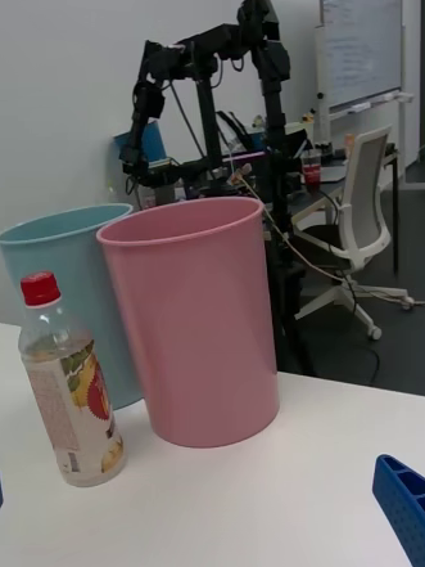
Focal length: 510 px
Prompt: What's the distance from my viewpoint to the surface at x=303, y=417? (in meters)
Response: 0.53 meters

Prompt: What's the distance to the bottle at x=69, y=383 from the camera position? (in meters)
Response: 0.44 meters

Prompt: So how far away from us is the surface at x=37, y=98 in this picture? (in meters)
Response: 1.86 meters

